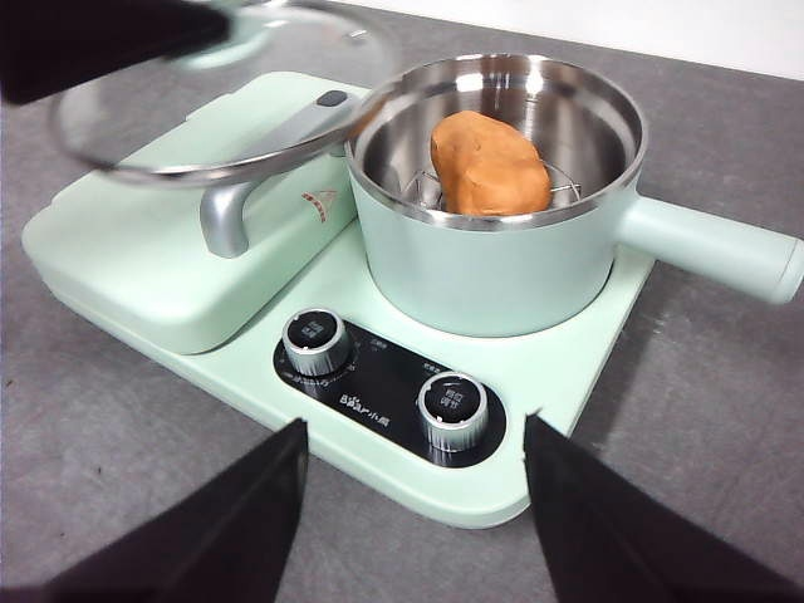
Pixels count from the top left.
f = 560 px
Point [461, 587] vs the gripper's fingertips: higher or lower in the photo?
lower
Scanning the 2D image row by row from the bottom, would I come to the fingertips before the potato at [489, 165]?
yes
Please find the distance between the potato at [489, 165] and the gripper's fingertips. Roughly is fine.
0.19 metres
